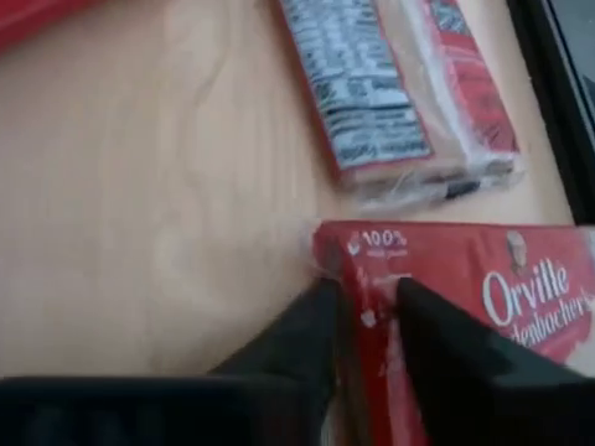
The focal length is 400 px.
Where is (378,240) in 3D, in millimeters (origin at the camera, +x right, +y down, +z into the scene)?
(20, 4, 96)

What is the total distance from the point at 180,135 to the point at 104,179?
1.9 centimetres

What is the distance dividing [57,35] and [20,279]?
5.1 cm

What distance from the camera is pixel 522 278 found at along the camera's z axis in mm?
120

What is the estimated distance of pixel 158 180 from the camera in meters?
0.088

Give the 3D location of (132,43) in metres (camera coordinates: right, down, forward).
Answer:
(-0.038, -0.041, 0.093)

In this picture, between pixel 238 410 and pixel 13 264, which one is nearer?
pixel 238 410

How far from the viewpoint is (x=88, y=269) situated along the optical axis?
74mm

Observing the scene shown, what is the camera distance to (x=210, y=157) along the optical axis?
9.5 centimetres

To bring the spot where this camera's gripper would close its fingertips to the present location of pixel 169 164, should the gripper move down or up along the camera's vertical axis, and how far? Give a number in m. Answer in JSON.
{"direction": "up", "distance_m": 0.032}

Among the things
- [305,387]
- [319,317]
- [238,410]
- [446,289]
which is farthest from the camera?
[446,289]

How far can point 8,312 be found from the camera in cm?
6.6

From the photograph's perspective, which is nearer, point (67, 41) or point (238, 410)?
point (238, 410)

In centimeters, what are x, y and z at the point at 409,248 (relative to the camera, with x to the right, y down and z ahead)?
(2.9, 0.6, 10.0)

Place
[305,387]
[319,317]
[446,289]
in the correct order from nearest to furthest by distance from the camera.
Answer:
1. [305,387]
2. [319,317]
3. [446,289]

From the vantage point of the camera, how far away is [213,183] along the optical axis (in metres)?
0.094

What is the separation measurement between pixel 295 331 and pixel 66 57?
0.238 feet

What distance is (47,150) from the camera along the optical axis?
79 millimetres

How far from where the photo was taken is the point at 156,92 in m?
0.093

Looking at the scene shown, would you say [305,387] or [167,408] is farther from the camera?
[305,387]

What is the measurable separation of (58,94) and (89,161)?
0.015 m

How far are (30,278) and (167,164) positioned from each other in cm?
3.4

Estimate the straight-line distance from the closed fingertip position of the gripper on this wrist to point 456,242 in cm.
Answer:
3.0

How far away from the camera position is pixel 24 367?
6.3cm

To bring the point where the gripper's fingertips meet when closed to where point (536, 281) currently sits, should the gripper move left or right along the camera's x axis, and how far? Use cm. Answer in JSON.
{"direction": "right", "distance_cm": 5.9}

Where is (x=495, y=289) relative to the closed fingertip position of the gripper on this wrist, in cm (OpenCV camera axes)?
(4.0, 0.0, 0.4)
